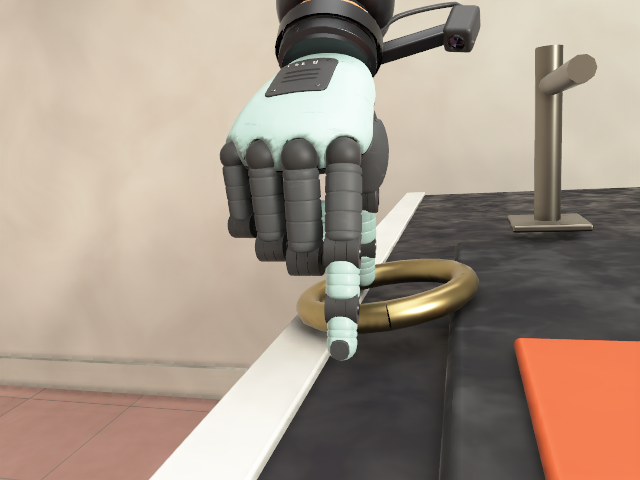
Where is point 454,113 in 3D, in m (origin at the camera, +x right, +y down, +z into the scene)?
(0.399, -0.375, 1.591)

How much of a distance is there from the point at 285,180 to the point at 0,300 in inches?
91.13

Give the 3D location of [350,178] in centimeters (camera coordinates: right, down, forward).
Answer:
(1.4, -2.8, 24.2)

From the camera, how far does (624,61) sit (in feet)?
4.775

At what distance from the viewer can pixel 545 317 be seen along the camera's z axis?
1.034 ft

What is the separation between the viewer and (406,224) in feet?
2.523

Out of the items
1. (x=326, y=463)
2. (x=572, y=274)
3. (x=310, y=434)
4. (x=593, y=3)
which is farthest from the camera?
(x=593, y=3)

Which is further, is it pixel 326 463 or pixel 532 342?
pixel 532 342

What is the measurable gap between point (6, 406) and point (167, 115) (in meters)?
1.262

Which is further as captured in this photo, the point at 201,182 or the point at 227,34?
the point at 201,182

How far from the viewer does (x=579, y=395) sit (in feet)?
0.683

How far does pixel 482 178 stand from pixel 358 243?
1.457m

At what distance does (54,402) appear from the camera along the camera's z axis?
203.5 cm

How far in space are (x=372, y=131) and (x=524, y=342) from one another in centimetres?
12.8

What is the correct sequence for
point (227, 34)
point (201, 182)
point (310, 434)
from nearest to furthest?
1. point (310, 434)
2. point (227, 34)
3. point (201, 182)

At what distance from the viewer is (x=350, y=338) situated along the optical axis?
23.7cm

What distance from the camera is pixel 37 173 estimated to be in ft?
6.572

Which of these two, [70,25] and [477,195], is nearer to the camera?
[477,195]

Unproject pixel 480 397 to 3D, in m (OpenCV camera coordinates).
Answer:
(0.068, 0.066, 0.226)

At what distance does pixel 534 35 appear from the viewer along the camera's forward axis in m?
1.498

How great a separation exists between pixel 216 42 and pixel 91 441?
4.438 ft

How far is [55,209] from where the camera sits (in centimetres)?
201.4

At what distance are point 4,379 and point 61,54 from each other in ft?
4.365
